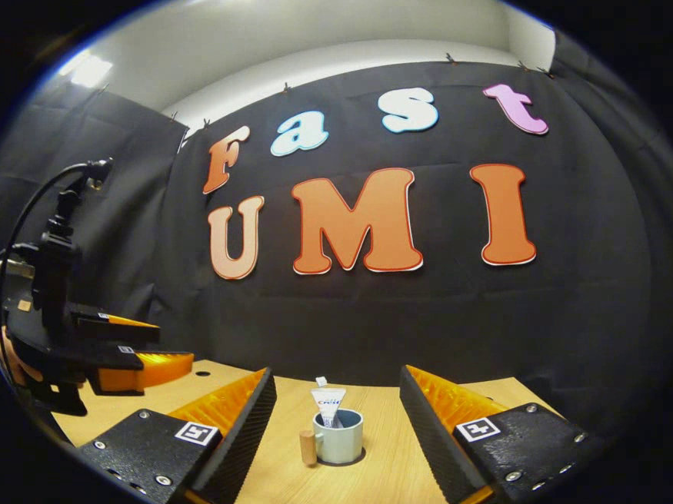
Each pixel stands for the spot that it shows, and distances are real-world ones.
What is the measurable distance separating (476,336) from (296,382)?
1.642 feet

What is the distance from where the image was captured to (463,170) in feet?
1.797

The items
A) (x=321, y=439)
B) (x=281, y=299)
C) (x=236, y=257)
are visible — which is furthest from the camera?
(x=236, y=257)

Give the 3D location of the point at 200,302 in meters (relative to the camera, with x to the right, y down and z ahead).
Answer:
(-0.537, 0.219, 0.845)

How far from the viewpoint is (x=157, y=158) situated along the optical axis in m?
0.898

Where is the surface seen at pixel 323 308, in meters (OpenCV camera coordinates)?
(-0.035, 0.174, 0.650)

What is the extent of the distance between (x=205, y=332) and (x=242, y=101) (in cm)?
126.0

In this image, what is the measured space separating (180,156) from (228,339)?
105.1cm

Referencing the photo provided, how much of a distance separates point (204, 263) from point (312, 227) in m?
0.499

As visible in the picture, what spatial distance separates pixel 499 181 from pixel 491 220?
124mm

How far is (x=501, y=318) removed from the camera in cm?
47.5

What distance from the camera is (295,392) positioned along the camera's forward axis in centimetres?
52.2

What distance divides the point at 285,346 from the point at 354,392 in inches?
10.42

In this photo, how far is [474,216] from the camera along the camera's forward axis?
1.727 feet

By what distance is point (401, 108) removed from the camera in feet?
2.109

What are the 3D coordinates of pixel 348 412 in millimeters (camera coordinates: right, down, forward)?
(19, 265, 288)

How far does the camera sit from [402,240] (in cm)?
57.9

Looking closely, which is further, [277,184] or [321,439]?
[277,184]

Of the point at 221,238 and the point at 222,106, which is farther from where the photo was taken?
the point at 222,106

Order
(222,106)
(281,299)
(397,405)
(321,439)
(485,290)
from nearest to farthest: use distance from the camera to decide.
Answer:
(321,439) < (397,405) < (485,290) < (281,299) < (222,106)

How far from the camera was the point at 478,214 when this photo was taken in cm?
52.4

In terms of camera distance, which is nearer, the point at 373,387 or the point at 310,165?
the point at 373,387

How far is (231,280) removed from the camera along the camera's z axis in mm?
791
